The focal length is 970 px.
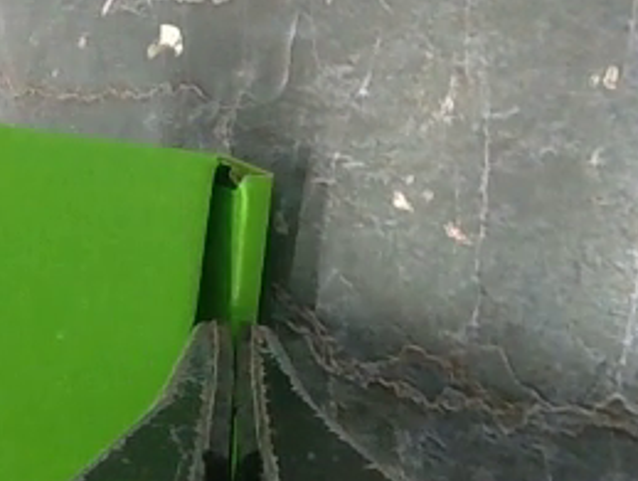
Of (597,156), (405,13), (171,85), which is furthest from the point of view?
(171,85)

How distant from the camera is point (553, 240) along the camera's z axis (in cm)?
12.2

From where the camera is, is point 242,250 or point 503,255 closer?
point 503,255

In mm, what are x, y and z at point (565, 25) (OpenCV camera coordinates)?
(30, -26, 120)

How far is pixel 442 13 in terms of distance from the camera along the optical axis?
13.4 cm

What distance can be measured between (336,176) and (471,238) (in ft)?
0.087

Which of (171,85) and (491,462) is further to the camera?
(171,85)

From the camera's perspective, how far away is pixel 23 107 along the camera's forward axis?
22.0 centimetres

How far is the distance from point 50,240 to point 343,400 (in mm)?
50

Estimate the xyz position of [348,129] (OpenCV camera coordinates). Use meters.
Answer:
(0.004, -0.017, 0.146)

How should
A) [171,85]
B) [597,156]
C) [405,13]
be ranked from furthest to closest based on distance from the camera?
[171,85]
[405,13]
[597,156]

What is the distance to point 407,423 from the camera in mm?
139

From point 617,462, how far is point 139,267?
0.072 metres

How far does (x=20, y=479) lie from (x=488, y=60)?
89mm

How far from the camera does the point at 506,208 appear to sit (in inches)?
4.99

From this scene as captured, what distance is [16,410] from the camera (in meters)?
0.138

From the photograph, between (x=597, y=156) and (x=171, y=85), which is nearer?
(x=597, y=156)

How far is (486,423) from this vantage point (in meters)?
0.129

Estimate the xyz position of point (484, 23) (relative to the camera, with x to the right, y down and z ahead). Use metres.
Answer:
(0.022, -0.029, 0.129)

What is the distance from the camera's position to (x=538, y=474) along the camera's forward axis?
0.124 meters

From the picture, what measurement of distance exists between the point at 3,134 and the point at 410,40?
6.0cm

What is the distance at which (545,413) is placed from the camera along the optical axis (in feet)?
0.404
